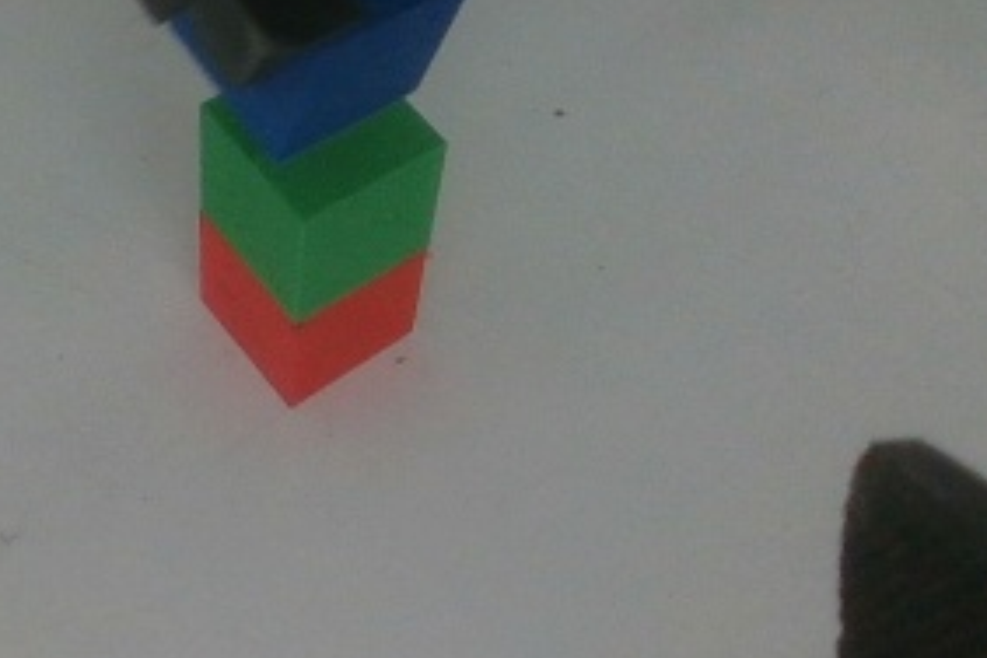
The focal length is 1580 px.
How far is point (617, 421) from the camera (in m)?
0.507
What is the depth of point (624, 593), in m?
0.471
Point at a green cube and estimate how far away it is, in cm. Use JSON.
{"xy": [323, 215], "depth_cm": 42.9}
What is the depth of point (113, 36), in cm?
60.9
